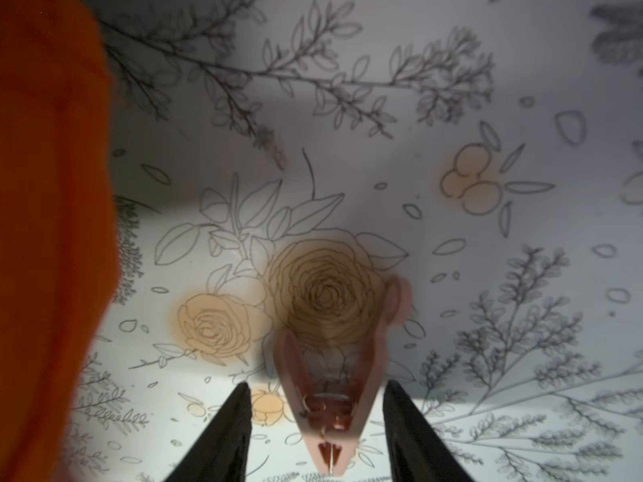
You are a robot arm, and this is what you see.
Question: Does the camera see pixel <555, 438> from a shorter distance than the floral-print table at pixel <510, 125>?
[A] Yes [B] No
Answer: B

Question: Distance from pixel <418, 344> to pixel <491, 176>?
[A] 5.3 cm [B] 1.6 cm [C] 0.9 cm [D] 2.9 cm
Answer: A

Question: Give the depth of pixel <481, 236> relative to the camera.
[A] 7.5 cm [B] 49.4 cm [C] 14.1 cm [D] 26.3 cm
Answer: A

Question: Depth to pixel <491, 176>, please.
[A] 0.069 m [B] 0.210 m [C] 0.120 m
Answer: A

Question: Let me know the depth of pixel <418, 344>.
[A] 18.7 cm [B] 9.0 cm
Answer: B

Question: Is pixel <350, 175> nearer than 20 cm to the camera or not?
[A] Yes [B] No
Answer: A

